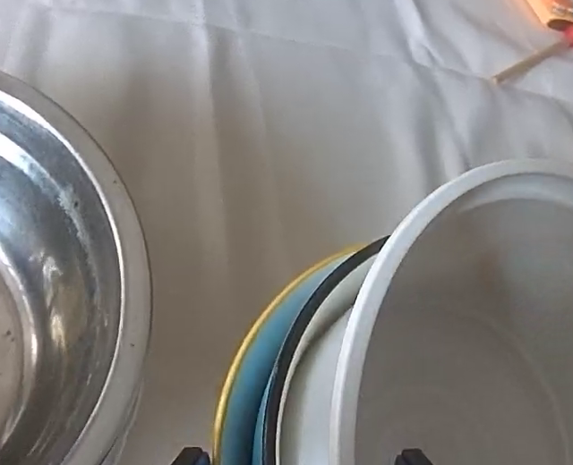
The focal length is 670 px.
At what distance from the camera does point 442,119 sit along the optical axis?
382 millimetres

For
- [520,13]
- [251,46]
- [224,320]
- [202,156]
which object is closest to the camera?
[224,320]

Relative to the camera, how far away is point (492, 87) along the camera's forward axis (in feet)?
1.381

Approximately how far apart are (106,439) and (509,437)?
0.363 feet

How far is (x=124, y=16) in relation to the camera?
33.7 cm

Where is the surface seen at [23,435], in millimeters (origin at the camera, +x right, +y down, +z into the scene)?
(-88, 66, 202)

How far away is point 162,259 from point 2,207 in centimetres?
7.0

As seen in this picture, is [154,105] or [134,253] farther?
[154,105]

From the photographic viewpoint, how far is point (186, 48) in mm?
339

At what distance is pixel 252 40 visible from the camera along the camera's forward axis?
36.0cm

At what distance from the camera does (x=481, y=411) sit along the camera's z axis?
17.6 cm

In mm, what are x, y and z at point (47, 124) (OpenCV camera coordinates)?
(-78, -36, 207)

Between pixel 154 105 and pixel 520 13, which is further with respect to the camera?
pixel 520 13

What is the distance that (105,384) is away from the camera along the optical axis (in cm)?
17.3

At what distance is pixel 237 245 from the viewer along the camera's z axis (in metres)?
0.285

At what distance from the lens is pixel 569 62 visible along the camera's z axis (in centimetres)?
47.9

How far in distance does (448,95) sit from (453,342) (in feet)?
0.822

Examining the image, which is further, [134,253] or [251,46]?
[251,46]

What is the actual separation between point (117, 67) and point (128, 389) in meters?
0.194

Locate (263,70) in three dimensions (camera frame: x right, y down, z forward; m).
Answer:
(-0.012, -0.087, 0.350)

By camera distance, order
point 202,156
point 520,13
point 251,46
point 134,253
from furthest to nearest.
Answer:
point 520,13, point 251,46, point 202,156, point 134,253

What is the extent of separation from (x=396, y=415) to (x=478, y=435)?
26 millimetres

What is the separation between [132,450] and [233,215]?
0.113 meters
